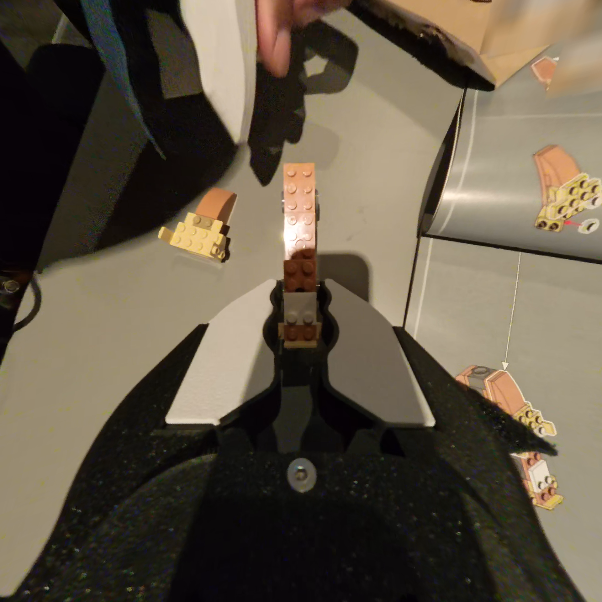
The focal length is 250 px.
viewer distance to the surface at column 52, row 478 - 16 cm
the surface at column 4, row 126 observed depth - 17 cm
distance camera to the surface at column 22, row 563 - 16 cm
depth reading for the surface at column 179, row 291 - 17 cm
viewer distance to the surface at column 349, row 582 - 4 cm
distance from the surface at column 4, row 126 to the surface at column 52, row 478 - 24 cm
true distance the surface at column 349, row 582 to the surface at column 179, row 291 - 17 cm
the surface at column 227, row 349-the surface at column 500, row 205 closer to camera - the surface at column 227, row 349
